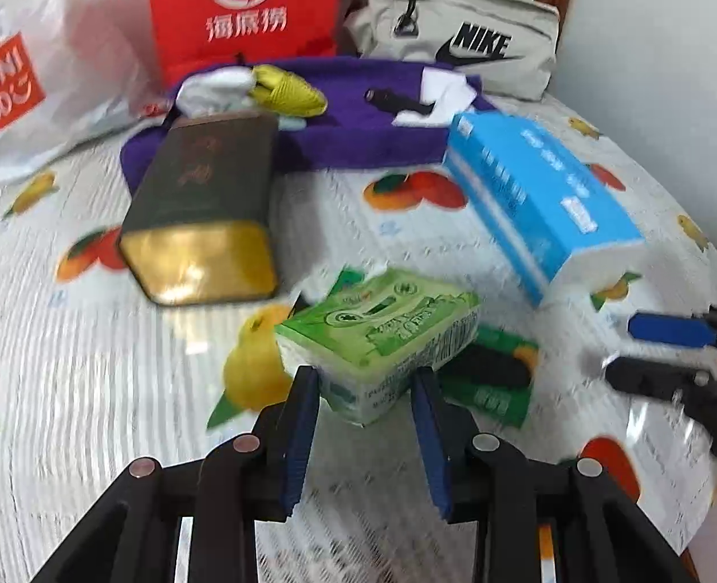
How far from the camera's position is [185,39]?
0.304 m

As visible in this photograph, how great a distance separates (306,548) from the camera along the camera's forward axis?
0.392 ft

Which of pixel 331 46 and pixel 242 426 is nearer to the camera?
pixel 242 426

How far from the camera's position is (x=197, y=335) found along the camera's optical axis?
179mm

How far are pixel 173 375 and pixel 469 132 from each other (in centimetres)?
25.4

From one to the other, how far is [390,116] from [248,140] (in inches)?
8.02

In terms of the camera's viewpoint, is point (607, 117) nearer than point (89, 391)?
No

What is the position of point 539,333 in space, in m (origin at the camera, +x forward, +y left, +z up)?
(0.193, -0.109, -0.026)

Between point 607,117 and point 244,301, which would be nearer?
point 244,301

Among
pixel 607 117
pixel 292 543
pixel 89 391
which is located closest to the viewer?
pixel 292 543

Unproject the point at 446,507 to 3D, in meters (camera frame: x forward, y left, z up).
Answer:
(0.066, -0.020, -0.048)

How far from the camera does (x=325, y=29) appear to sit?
34.8 centimetres

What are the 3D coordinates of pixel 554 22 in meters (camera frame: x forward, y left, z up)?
(0.389, -0.324, 0.448)

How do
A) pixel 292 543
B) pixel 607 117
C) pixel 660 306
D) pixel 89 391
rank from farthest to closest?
pixel 607 117 > pixel 660 306 > pixel 89 391 > pixel 292 543

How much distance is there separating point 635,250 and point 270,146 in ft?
0.808

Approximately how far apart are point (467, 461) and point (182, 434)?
13.3 centimetres

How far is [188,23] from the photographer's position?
28.8cm

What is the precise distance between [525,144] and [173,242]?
236 millimetres

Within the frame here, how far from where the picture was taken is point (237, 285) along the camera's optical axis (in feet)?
0.596

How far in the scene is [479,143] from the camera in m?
0.227

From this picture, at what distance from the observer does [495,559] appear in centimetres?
4.4

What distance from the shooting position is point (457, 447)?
7.8cm

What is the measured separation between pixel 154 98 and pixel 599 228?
49.2cm
